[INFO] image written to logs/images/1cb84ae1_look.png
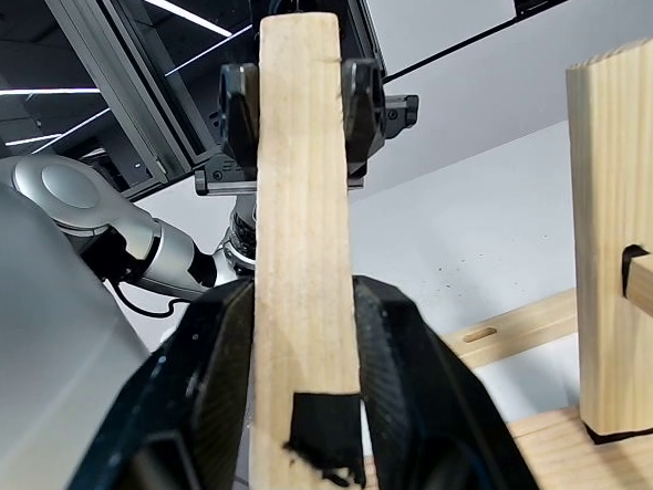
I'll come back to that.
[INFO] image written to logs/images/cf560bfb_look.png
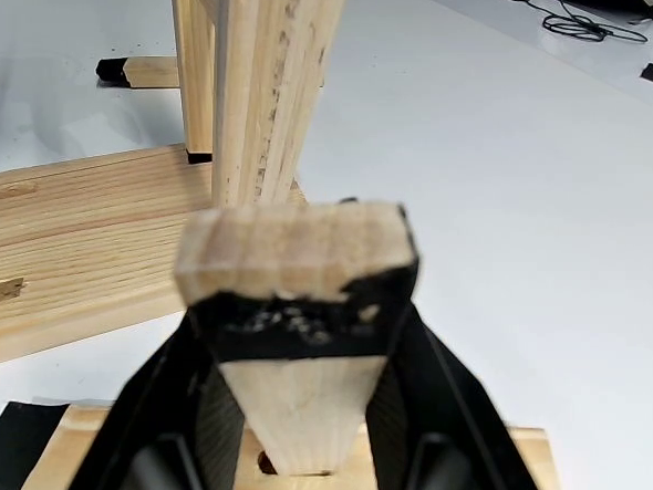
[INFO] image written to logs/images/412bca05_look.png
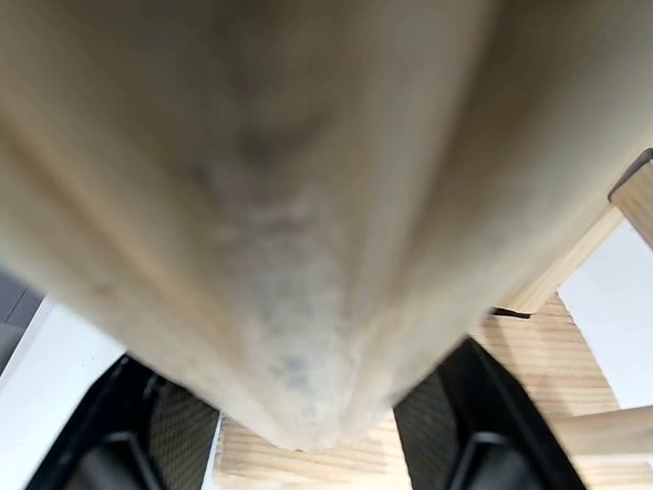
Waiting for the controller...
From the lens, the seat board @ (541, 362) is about 7.6 in away.
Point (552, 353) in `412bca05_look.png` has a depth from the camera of 7.8 in.
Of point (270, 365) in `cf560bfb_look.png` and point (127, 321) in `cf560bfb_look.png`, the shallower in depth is point (270, 365) in `cf560bfb_look.png`.
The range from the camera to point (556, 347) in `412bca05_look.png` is 8.0 in.
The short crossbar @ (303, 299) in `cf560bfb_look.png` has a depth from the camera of 2.2 in.
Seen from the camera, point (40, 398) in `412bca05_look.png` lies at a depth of 7.3 in.
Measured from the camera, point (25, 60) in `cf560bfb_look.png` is 15.3 in away.
